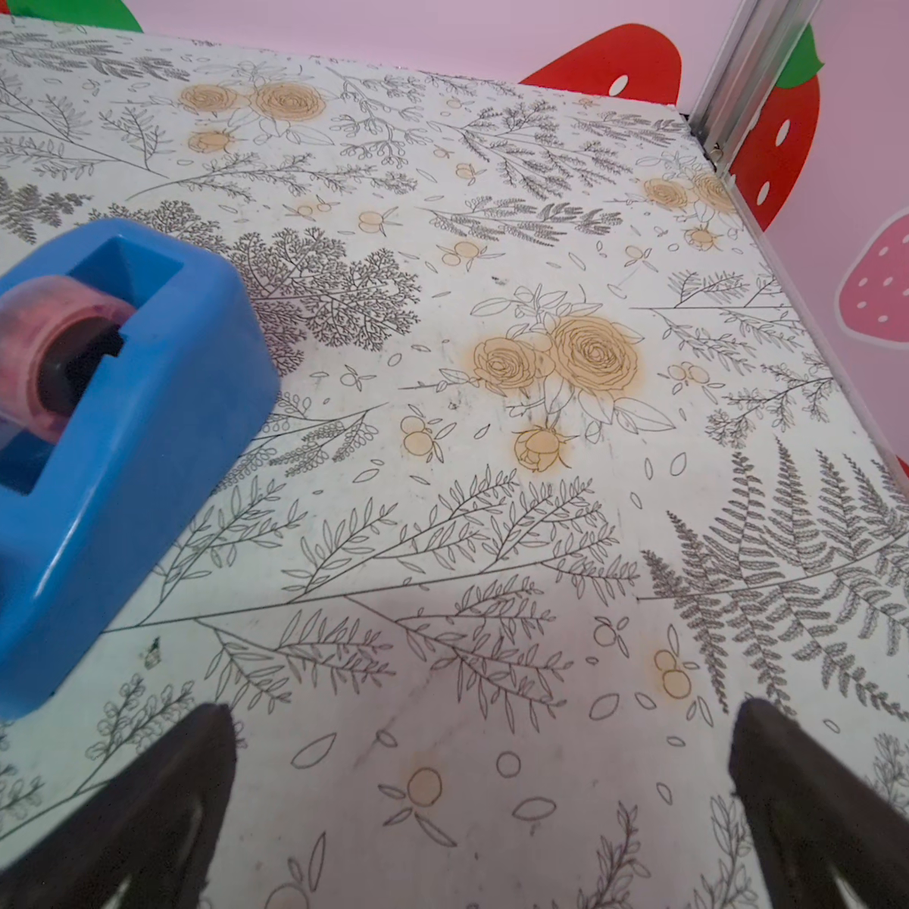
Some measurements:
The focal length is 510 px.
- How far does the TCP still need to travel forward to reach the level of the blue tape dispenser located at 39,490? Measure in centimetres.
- about 3.9 centimetres
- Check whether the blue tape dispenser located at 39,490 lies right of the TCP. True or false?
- false
